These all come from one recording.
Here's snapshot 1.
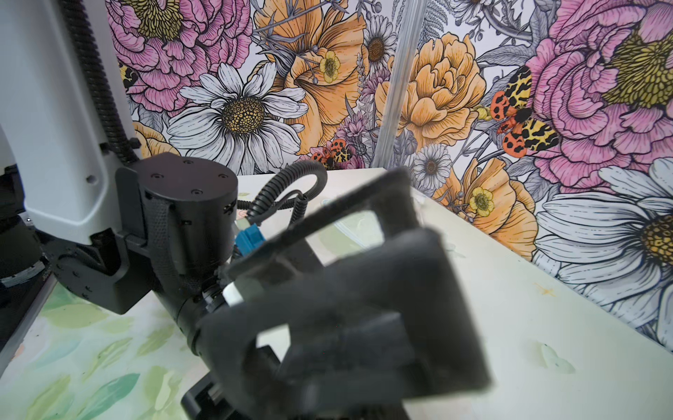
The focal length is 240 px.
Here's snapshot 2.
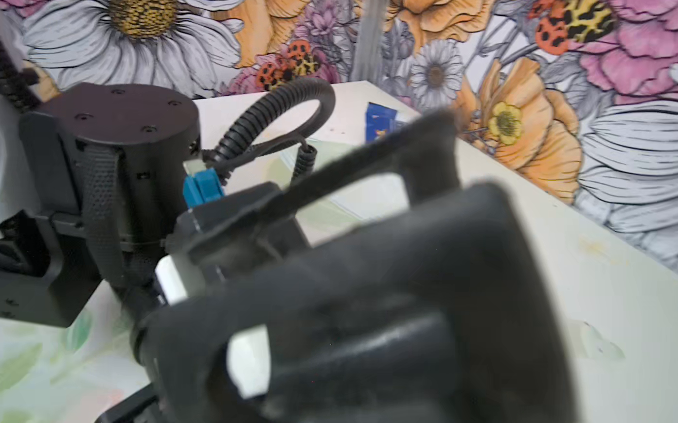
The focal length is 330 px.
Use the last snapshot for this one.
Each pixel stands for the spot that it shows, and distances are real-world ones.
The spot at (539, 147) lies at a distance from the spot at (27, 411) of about 612 mm.
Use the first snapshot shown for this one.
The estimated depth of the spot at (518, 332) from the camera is 310 mm.
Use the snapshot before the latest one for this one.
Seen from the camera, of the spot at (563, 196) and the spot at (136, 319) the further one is the spot at (563, 196).
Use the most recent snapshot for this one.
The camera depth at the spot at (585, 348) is 297 mm.
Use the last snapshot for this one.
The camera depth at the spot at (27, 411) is 198 mm.
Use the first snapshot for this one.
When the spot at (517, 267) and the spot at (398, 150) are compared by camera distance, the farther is the spot at (398, 150).
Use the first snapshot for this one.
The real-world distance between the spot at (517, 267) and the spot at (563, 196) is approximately 142 mm.
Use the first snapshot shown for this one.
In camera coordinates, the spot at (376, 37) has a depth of 619 mm.
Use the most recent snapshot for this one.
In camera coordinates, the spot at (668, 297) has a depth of 355 mm.
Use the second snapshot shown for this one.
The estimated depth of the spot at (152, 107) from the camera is 157 mm.
